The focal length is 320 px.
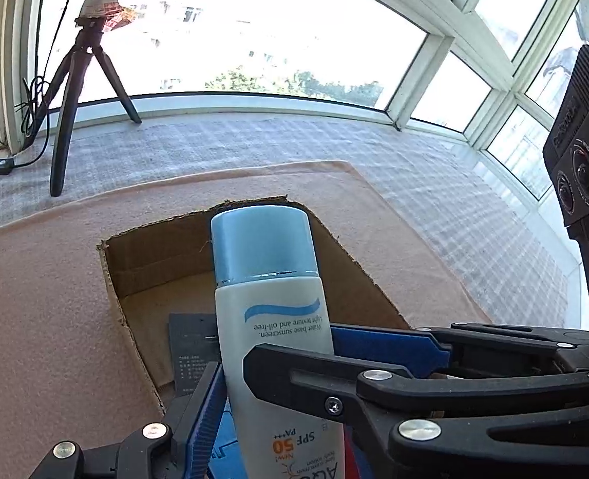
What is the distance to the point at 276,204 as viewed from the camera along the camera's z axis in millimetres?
263

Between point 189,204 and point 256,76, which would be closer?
point 189,204

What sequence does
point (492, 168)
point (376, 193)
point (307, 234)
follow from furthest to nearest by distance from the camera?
point (492, 168)
point (376, 193)
point (307, 234)

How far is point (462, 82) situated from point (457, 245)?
2.786ft

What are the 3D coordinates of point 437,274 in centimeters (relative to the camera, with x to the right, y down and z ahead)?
(19.3, 4.1, 39.3)

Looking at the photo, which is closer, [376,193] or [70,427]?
[70,427]

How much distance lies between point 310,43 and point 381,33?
204 millimetres

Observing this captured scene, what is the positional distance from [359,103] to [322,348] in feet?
2.59

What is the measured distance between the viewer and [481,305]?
0.39 m

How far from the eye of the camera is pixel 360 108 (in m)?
0.78

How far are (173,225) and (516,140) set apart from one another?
158.7cm

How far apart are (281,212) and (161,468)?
3.71 inches

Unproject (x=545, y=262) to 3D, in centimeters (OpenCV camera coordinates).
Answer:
(70.4, 3.3, 68.3)

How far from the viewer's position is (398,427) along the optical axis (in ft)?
0.15

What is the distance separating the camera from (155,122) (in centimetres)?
42.8

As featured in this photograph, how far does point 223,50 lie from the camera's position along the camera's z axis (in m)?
0.47

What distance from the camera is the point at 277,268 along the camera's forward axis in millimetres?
111

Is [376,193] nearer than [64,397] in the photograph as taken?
No

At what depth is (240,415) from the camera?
0.333ft

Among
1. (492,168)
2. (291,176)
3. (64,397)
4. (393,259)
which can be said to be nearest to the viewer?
(64,397)

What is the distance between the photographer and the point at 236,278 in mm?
110

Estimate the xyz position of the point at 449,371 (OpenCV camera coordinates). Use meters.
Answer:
(0.063, 0.050, 0.107)

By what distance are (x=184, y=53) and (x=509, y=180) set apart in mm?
1397
